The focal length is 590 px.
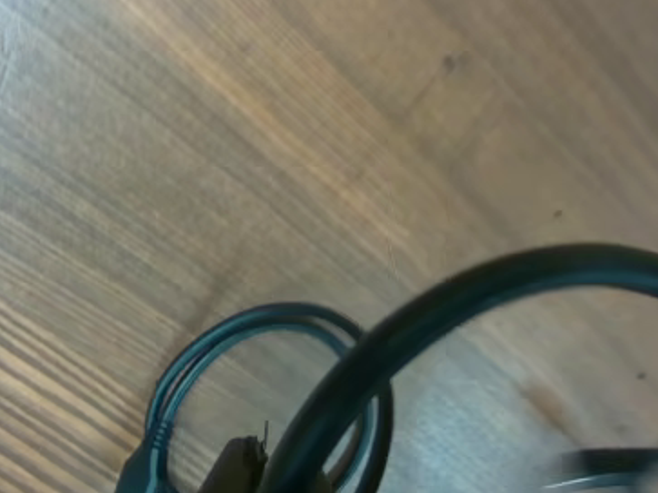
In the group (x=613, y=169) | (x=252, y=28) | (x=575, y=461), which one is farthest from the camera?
(x=575, y=461)

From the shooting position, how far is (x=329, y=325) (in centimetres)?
28.3

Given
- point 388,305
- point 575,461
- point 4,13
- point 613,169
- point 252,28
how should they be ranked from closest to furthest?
point 4,13, point 252,28, point 388,305, point 613,169, point 575,461

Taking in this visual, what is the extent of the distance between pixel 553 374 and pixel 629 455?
0.282ft

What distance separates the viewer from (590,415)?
35.3 centimetres

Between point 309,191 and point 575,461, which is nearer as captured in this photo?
point 309,191

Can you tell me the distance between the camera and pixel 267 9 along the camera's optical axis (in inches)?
9.89

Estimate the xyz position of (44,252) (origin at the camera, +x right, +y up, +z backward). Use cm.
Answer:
(-11.7, -0.3, -23.1)

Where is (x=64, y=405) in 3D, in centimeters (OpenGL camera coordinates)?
(-11.5, -6.9, -24.2)

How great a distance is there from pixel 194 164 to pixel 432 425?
18.3cm

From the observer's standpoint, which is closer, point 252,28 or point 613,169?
point 252,28

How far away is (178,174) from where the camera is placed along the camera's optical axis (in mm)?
247

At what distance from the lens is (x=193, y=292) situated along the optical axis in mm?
256

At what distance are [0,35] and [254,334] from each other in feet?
0.53

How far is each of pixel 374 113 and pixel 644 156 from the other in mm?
164

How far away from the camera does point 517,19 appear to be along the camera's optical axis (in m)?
0.30

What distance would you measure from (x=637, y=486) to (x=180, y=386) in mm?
295

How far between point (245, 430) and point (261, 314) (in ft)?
0.19

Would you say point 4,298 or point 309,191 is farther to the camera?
point 309,191

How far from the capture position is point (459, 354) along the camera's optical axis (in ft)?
1.03

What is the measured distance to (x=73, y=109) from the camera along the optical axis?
228 mm

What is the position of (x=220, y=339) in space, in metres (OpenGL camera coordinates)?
(-0.050, -0.043, -0.264)

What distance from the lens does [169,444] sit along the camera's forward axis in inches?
10.32
